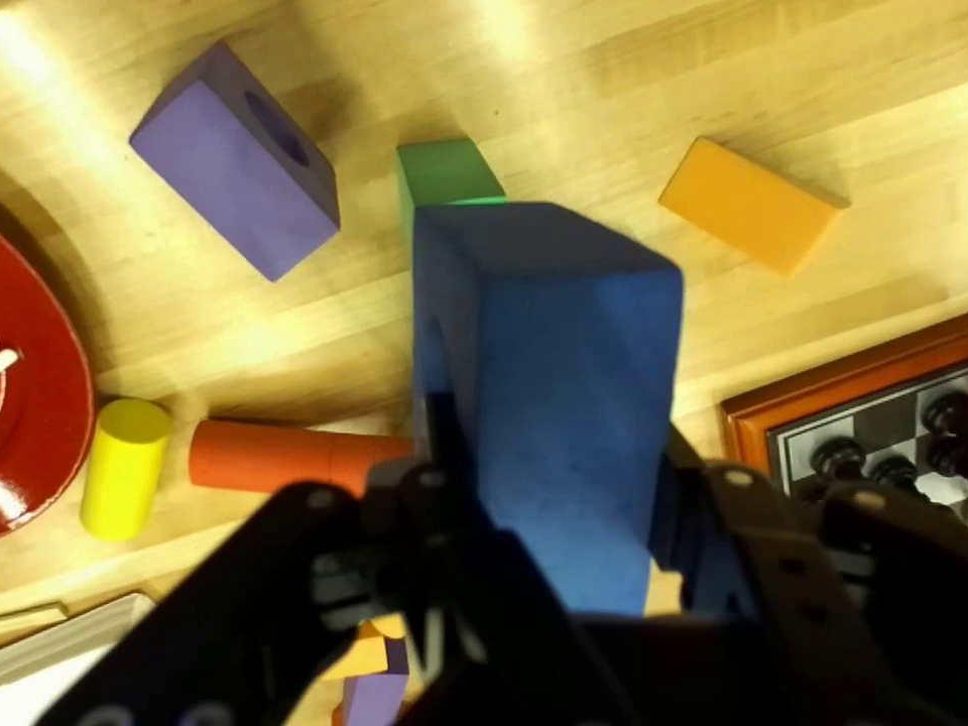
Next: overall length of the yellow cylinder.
81 millimeters
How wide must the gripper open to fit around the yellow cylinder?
36 millimeters
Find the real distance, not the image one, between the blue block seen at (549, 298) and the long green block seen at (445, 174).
198 millimeters
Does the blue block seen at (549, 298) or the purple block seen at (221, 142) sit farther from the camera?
The purple block
